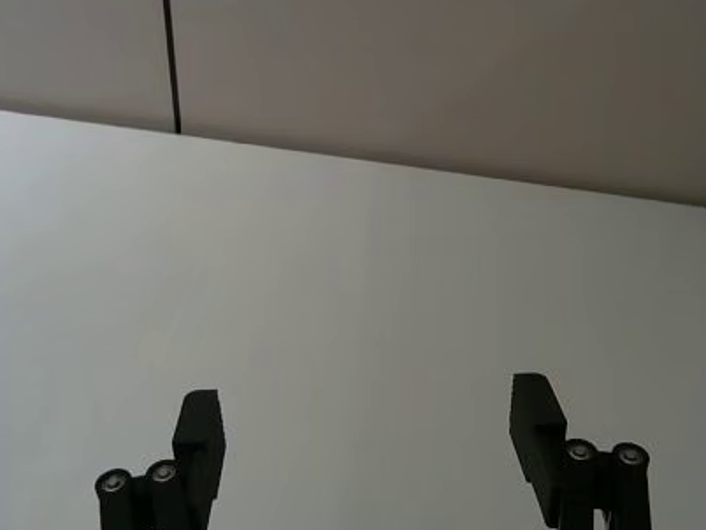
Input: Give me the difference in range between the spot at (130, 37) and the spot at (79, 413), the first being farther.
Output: 3.7 inches
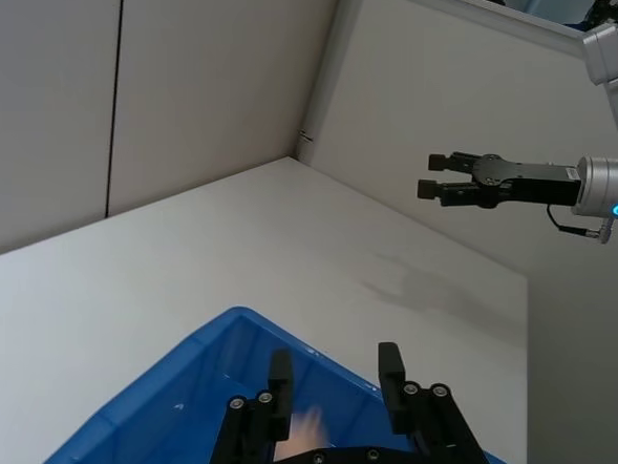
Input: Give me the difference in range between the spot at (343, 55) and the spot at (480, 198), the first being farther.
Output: 13.1 inches
